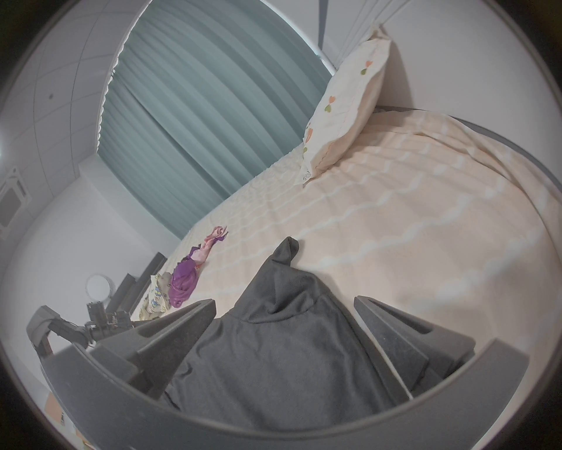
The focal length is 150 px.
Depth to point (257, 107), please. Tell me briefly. Roughly 107.4 centimeters.
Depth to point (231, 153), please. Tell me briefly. Roughly 137.8 centimeters.
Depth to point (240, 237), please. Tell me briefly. Roughly 44.4 centimeters.
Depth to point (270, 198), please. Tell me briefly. Roughly 51.1 centimeters.
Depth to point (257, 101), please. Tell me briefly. Roughly 104.4 centimeters.
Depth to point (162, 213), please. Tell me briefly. Roughly 209.4 centimeters.
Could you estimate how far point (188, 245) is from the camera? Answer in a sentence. It's roughly 102.1 centimeters from the lens.
